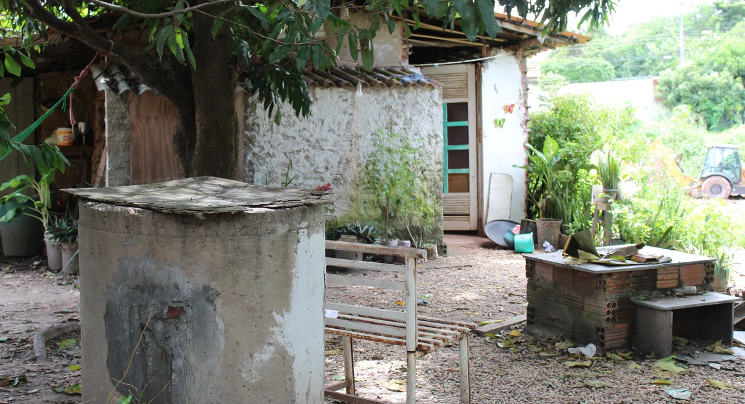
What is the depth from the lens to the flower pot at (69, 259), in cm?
678.9
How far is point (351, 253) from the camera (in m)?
7.23
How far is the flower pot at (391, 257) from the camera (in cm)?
744.9
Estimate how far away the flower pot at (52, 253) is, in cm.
708.2
